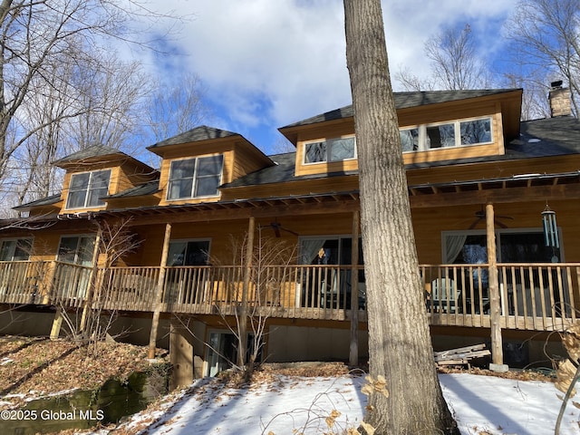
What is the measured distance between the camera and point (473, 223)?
33.6ft

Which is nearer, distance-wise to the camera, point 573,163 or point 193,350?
point 573,163

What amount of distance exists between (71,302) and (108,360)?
263 cm

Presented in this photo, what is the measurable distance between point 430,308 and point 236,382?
4267mm

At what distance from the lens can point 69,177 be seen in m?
17.3

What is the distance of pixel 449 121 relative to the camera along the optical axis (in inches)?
445

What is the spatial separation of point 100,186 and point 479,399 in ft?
51.6

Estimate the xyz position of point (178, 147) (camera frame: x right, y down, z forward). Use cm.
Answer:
(-410, -257, 1480)

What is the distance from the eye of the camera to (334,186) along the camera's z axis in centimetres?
1202

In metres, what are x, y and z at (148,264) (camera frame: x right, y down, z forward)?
(-5.16, 1.70, 14.72)

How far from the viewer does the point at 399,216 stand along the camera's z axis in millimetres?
4461

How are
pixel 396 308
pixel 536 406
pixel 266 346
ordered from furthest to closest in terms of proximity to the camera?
pixel 266 346, pixel 536 406, pixel 396 308

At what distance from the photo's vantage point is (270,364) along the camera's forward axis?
9.31 meters

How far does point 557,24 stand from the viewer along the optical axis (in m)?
22.1

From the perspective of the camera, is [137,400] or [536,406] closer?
[536,406]

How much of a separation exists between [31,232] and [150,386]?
406 inches

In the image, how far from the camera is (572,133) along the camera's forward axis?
35.4ft

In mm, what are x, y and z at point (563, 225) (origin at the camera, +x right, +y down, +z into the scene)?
(6368, 180, 9422)

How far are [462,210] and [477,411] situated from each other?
21.0ft

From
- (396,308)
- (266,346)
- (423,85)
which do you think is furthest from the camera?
(423,85)

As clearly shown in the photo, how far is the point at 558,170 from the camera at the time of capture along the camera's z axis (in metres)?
9.54

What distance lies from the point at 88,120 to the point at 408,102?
72.2 ft
